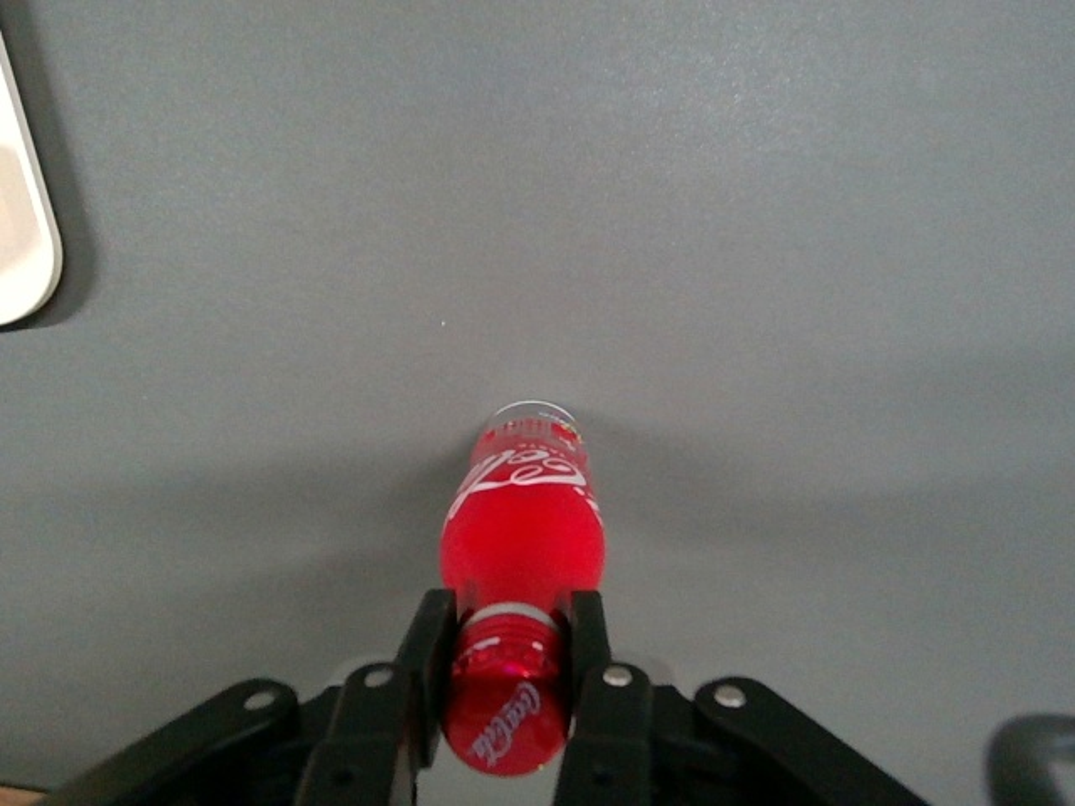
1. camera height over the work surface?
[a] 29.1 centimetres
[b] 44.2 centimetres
[a]
